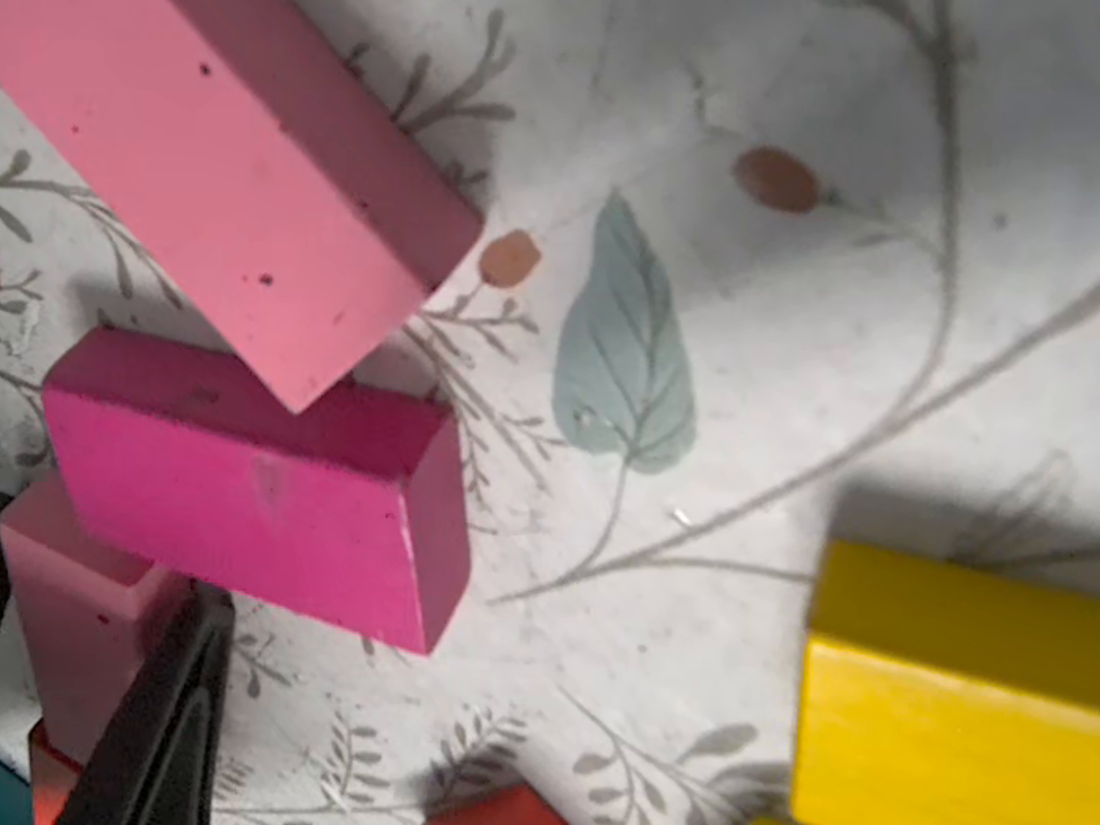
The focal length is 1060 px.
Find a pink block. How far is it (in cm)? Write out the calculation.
Position in the image: (118, 11)
Edge pixels: (90, 184), (293, 5)
Size in the image = √((293 − 90)² + (184 − 5)²) = 271 px
Physical size ≈ 3.1 cm
Distance from the camera = focal length × physical size ÷ size in the image = 1060 × 3.1 ÷ 271 = 12.1 cm
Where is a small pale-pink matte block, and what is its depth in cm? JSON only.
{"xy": [96, 602], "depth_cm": 17.1}
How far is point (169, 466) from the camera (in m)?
0.146
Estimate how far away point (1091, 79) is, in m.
0.085
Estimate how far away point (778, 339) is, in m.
0.109
